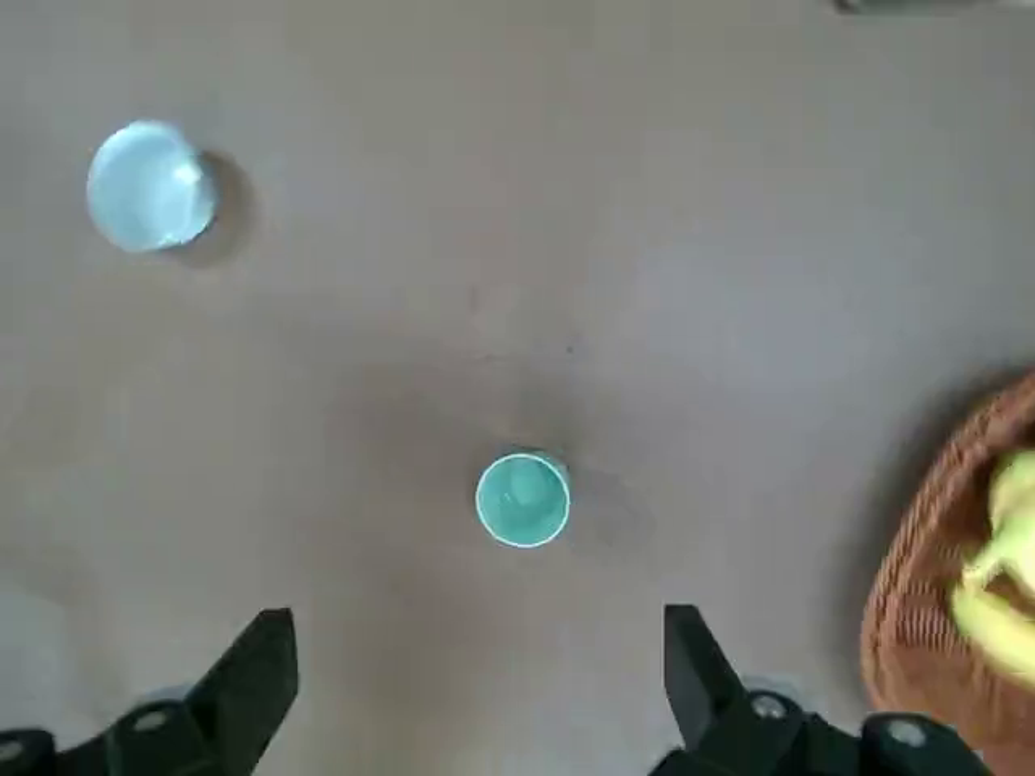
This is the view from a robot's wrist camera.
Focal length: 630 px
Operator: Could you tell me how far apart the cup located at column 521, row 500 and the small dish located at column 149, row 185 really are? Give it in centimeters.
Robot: About 48.4 centimetres.
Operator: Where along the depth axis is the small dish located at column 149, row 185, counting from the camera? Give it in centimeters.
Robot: About 62.2 centimetres.
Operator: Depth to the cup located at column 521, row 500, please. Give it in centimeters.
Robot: About 57.3 centimetres.
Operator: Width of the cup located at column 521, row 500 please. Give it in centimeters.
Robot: About 8.0 centimetres.
